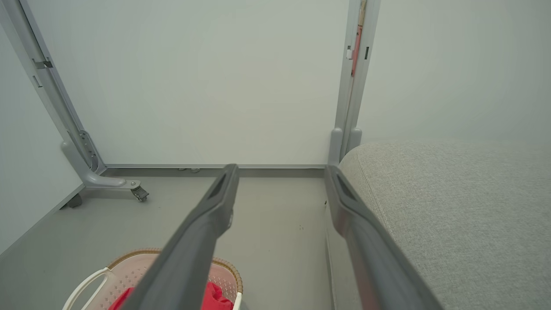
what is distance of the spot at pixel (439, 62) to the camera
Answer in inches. 24.9
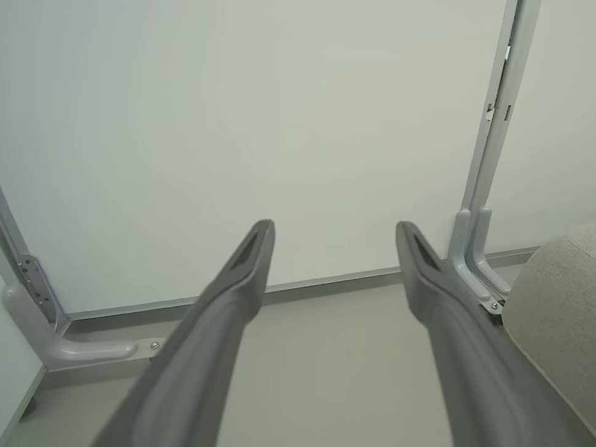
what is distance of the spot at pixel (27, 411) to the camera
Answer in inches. 22.5
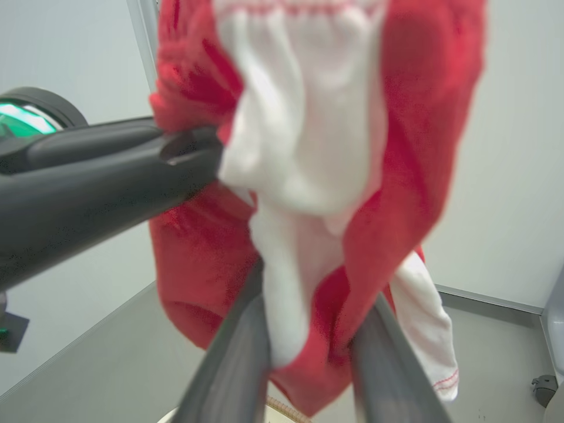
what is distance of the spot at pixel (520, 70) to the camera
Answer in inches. 17.3
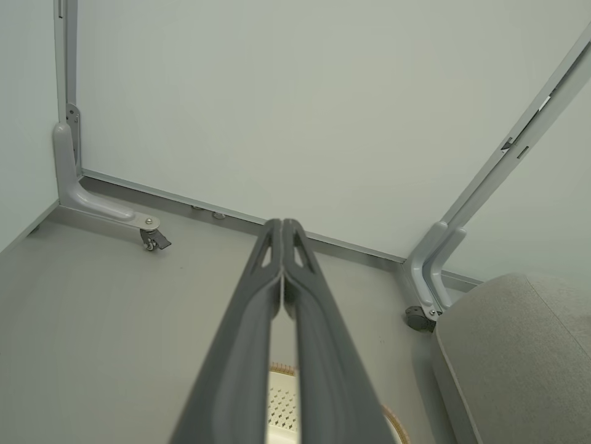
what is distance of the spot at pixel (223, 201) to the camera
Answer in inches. 30.5
